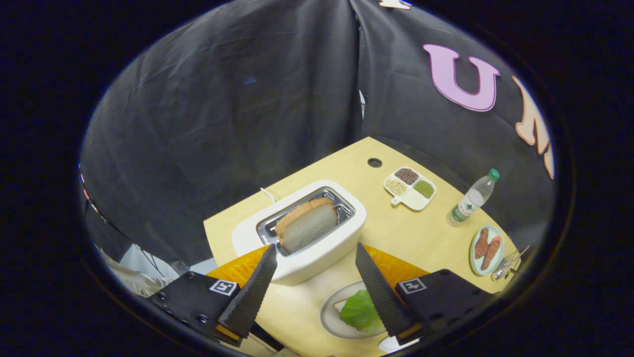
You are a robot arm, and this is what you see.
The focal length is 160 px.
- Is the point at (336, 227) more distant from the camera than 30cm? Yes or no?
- No
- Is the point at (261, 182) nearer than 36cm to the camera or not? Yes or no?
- No
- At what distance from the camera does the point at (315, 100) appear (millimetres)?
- 592mm
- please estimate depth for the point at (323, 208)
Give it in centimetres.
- 20.2cm
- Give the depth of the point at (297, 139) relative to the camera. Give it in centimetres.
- 68.8cm
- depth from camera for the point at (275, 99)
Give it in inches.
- 20.2in
